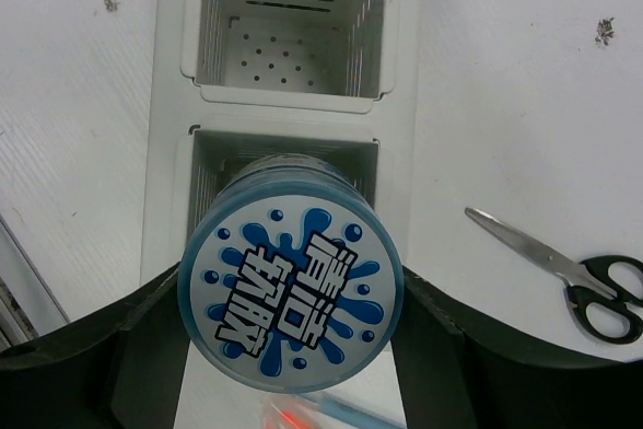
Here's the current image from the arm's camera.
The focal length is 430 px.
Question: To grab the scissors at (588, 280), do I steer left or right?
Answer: Right, judging by the image.

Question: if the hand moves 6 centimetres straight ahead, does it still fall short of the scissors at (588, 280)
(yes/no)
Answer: Yes

